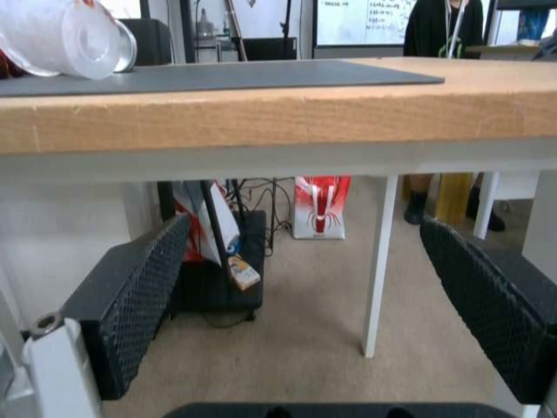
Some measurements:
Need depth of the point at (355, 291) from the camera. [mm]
Roughly 1269 mm from the viewpoint.
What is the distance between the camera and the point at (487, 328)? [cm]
8.5 cm.
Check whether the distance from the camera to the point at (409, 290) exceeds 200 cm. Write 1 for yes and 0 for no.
0
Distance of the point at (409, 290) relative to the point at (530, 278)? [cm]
About 130.5 cm.
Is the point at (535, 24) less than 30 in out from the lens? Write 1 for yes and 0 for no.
0
